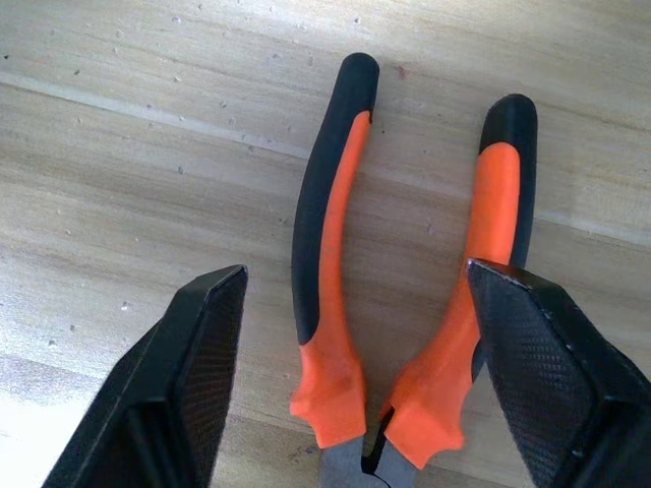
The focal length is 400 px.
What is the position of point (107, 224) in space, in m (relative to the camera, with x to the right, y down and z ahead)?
(-0.066, -0.005, 0.123)

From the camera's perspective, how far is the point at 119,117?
0.409 ft

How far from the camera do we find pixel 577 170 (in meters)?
0.124

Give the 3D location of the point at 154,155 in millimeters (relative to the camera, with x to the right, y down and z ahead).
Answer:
(-52, -27, 124)

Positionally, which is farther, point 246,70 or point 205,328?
point 246,70

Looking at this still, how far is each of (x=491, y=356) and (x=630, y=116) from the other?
0.310 ft

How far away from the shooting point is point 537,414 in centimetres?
7.1

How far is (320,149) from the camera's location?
0.367 ft

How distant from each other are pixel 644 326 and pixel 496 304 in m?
0.071

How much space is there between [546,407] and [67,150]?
14.3 cm

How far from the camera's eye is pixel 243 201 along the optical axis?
4.84 inches

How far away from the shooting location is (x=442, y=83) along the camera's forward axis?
0.411 feet

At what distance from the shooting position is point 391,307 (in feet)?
0.392

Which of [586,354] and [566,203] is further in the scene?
[566,203]

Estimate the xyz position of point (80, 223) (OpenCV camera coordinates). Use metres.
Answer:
(-0.074, -0.006, 0.123)

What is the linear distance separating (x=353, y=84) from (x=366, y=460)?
4.11 inches

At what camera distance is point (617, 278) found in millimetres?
122

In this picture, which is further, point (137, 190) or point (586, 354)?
point (137, 190)

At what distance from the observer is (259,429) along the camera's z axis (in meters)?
0.119

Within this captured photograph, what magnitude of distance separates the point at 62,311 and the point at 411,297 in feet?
0.350

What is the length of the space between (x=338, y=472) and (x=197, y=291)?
0.063 meters
